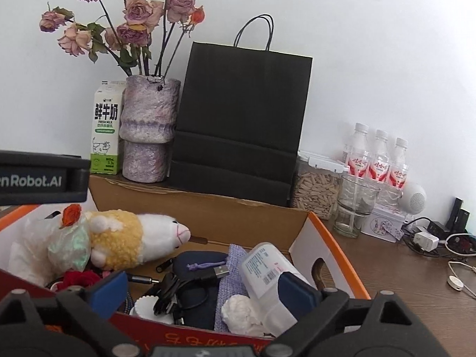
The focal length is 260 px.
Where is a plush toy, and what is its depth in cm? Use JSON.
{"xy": [126, 240], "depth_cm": 23.1}
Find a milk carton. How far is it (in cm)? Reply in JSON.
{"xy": [107, 150], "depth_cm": 58.4}
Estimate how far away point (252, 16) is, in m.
0.485
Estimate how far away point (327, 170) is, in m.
0.478
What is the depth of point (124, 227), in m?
0.233
